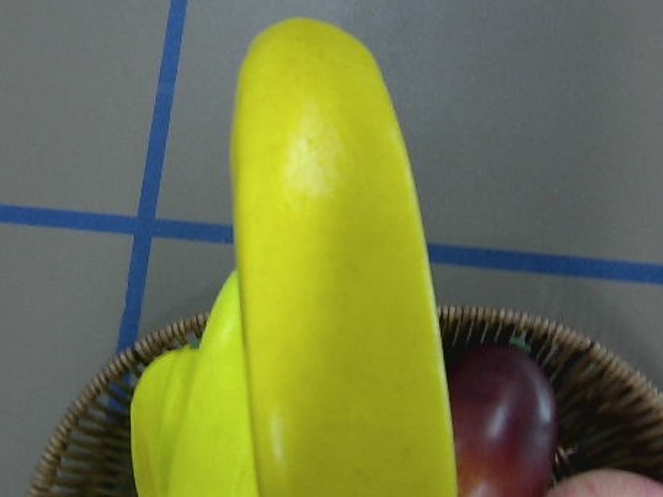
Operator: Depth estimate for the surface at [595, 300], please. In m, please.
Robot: About 0.349 m from the camera.
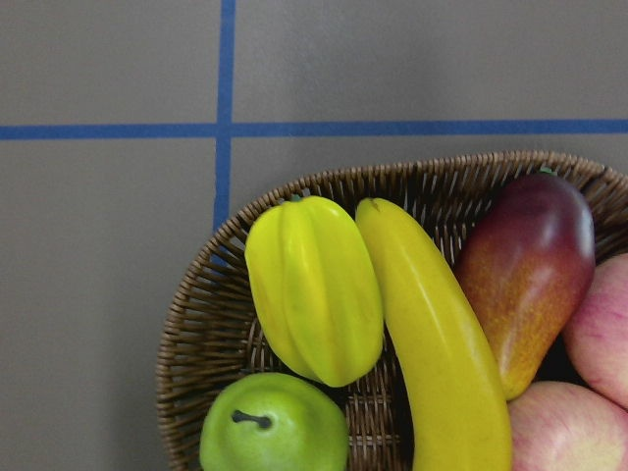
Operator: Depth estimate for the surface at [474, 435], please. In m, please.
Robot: About 0.196 m from the camera.
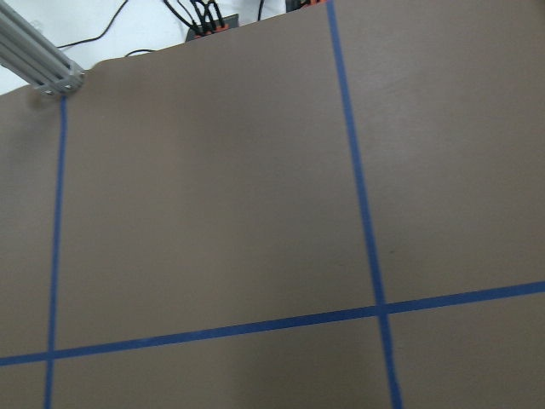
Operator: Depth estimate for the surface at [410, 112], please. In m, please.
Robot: About 0.456 m from the camera.
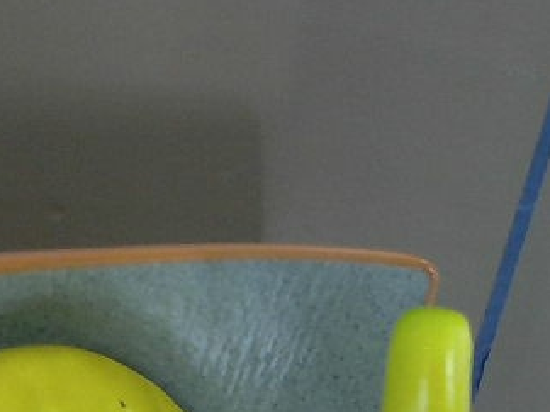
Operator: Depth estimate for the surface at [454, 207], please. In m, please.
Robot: About 0.327 m from the camera.
